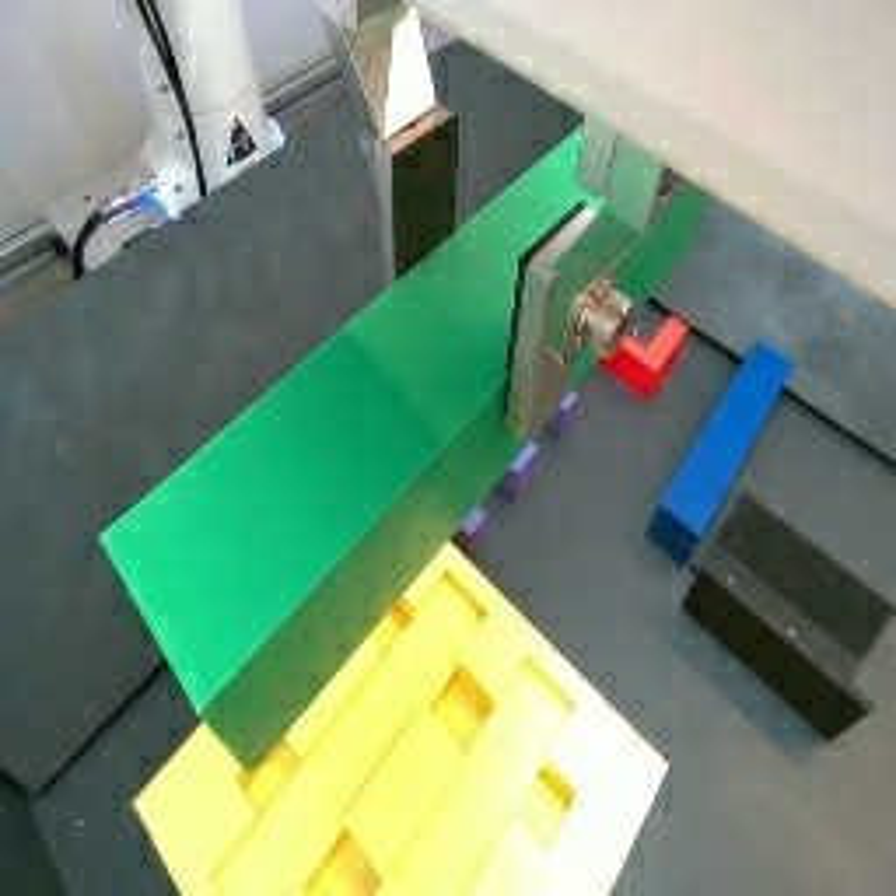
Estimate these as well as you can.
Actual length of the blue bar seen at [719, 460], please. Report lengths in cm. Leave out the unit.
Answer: 20.0
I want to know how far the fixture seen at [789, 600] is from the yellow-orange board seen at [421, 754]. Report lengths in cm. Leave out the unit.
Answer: 31.3
